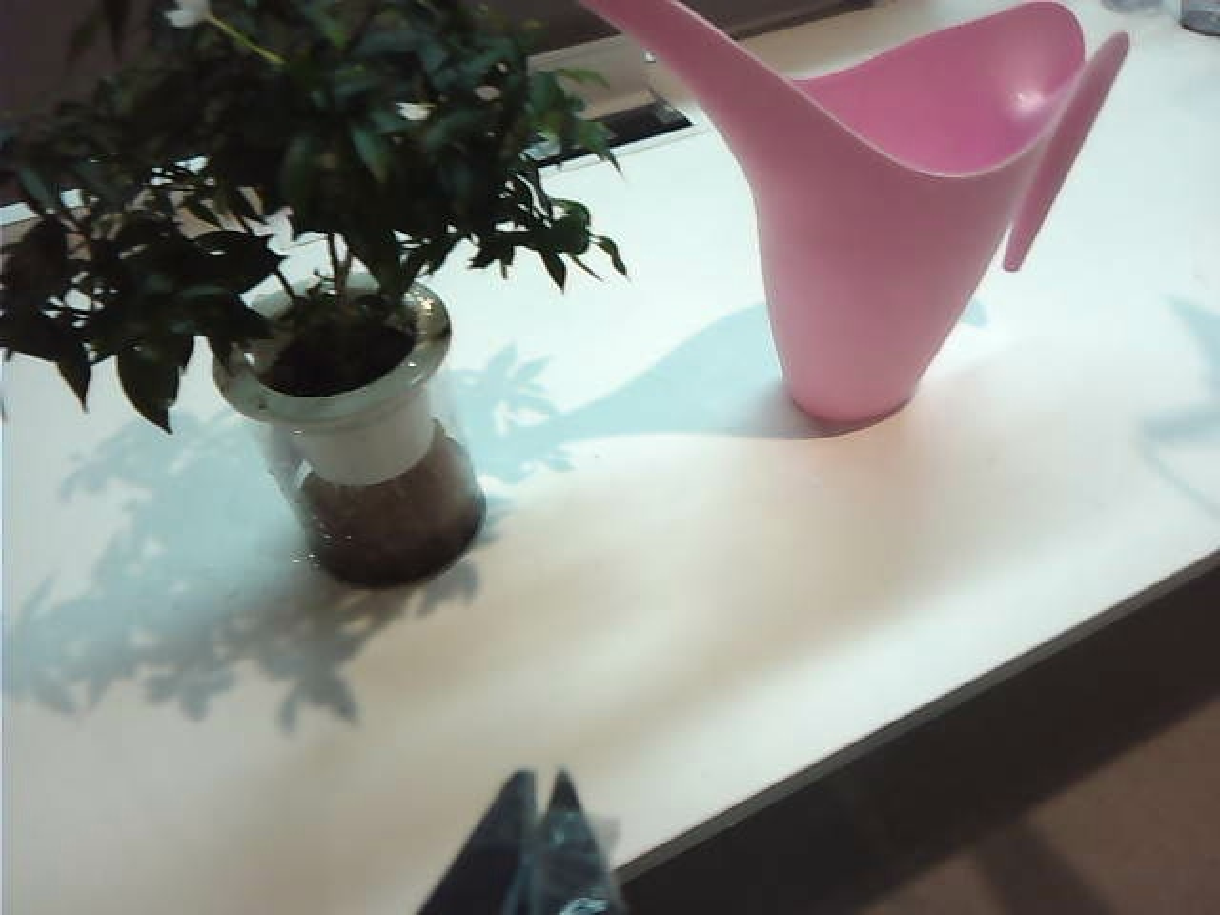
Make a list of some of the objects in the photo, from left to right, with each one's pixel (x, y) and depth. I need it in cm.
potted plant: [271, 183]; 34.2 cm
pink watering can: [885, 187]; 39.2 cm

